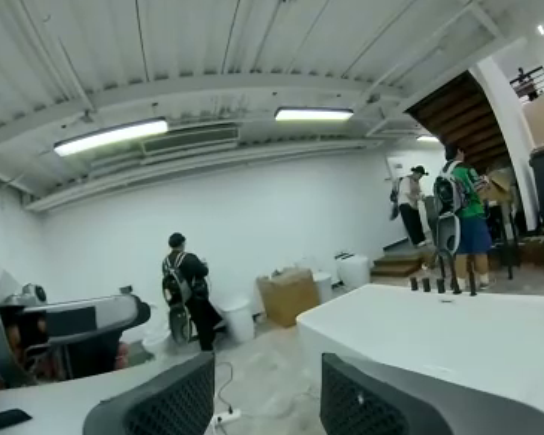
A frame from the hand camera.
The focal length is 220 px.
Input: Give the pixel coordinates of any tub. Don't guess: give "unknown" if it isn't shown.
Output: x=461, y=335
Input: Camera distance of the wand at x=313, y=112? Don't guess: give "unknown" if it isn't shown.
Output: unknown
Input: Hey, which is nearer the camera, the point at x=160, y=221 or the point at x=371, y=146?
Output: Pretty sure it's the point at x=160, y=221.
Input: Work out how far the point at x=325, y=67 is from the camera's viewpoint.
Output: It's 8.0 ft away.
